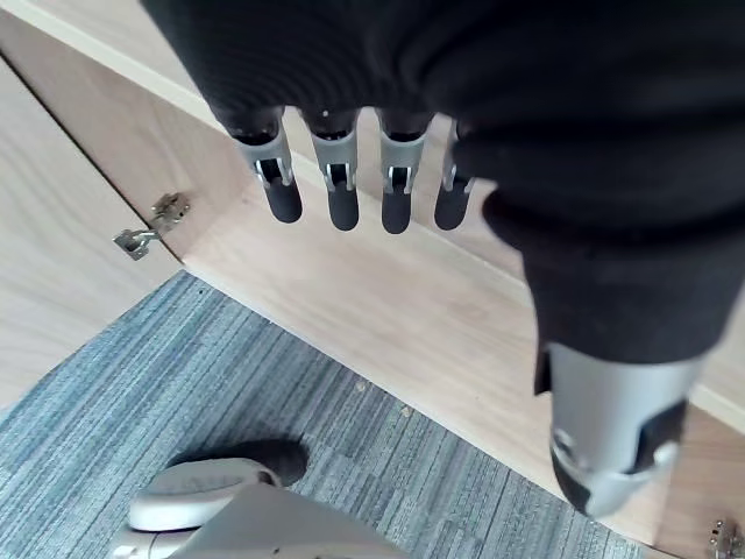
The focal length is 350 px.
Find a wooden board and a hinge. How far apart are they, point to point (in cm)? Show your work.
Wooden board: at (68, 280), depth ≈ 40.9 cm
Hinge: at (169, 210), depth ≈ 46.4 cm
Offset across the image ≈ 12.5 cm
Depth offset = 46.4 − 40.9 = 5.5 cm
Distance = √(offset across the image² + depth offset²) = √(12.5² + 5.5²) = 13.7 cm
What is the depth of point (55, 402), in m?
0.524
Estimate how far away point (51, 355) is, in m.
0.471
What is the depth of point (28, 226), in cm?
33.1
